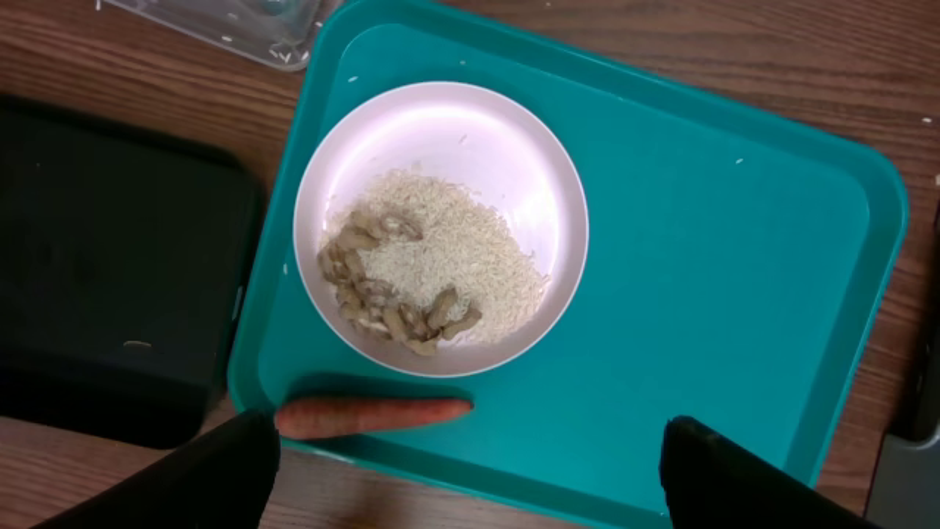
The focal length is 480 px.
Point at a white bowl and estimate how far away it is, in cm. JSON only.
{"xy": [442, 125], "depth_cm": 30.8}
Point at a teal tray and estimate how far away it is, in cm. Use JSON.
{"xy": [749, 207], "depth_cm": 32.9}
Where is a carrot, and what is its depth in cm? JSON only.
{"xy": [317, 418], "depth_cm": 29.9}
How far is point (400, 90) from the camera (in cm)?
29.3
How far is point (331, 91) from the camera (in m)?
0.307
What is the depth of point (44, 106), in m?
0.304
